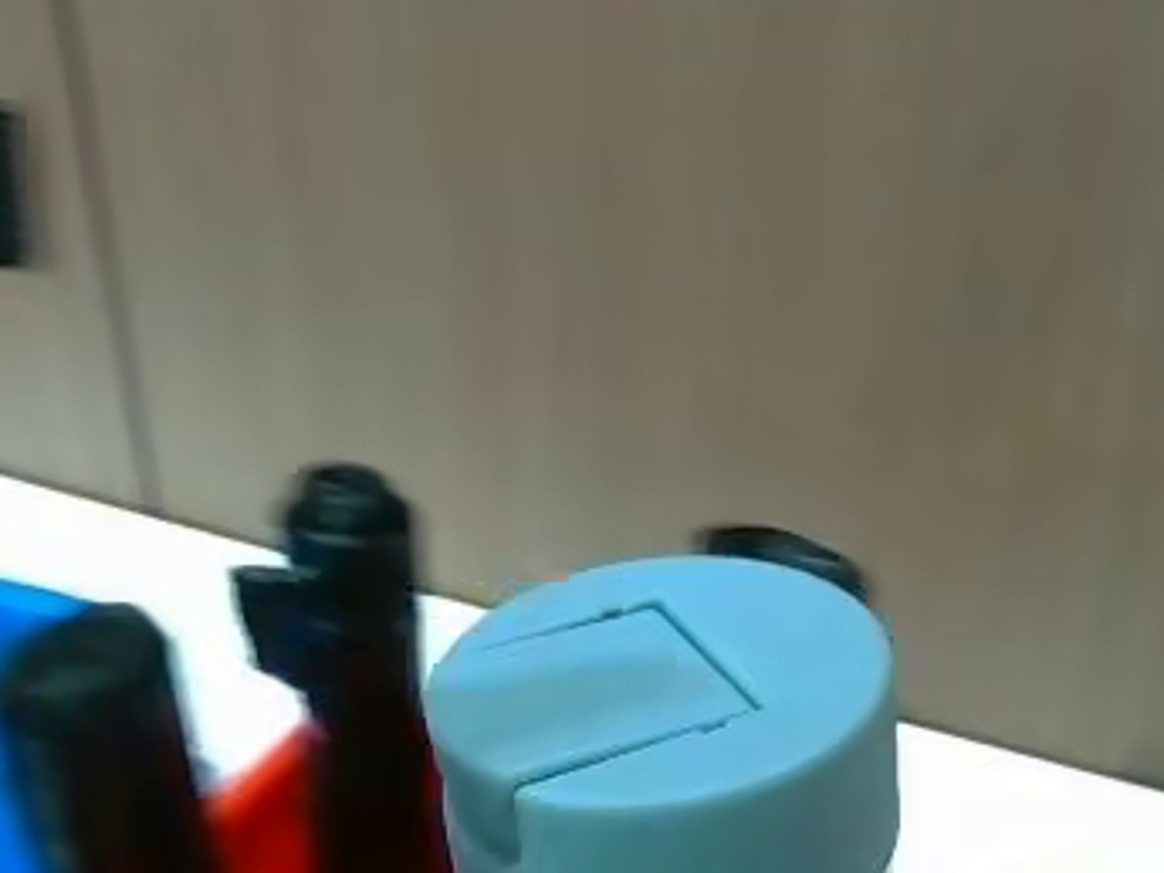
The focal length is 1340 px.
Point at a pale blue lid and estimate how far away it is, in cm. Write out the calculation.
Position in the image: (664, 732)
Endpoints: (445, 780), (894, 752)
Size in the image = √((894 - 445)² + (780 - 752)²) = 450 px
True size ≈ 4.0 cm
Distance = focal length · true size / size in the image = 1340 · 4.0 / 450 = 11.9 cm
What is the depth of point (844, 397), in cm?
50.5
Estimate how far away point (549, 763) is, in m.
0.114
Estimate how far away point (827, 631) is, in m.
0.129
